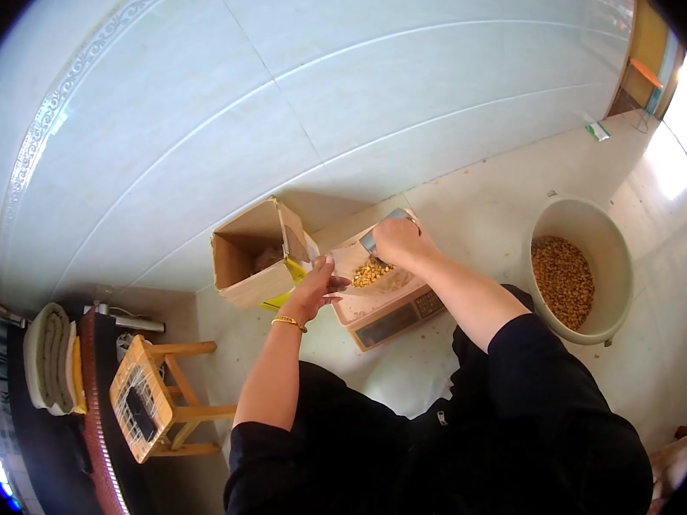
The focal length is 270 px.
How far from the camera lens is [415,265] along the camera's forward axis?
37.0 centimetres

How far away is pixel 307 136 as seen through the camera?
1.978ft

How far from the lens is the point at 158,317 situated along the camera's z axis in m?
1.087

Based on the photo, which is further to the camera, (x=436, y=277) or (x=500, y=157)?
(x=500, y=157)

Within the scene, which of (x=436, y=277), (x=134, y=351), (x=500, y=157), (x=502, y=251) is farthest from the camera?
(x=500, y=157)

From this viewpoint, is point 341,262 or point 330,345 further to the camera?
point 330,345

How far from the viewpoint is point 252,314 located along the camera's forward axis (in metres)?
0.890

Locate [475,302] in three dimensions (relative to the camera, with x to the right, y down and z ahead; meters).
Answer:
(0.161, 0.054, 0.293)

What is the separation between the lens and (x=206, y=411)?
578 millimetres

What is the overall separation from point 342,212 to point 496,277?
57.8 cm

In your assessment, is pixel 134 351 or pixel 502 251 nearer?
pixel 134 351

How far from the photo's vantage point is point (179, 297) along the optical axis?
1.062m

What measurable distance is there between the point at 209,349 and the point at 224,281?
0.351m

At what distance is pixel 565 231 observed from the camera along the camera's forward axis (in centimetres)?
48.8

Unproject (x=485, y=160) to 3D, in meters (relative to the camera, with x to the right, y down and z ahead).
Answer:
(0.545, -0.377, 0.868)

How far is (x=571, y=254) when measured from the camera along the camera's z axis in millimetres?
546

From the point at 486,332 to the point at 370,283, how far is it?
416 millimetres

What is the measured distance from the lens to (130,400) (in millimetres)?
525

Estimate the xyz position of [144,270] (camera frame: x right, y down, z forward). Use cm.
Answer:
(-81.0, 4.9, 85.9)

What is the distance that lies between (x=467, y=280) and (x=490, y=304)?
1.76 inches

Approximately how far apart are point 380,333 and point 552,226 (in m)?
0.559

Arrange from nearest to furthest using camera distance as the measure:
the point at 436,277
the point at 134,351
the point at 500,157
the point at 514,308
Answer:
1. the point at 514,308
2. the point at 436,277
3. the point at 134,351
4. the point at 500,157

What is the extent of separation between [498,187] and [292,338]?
0.867 metres
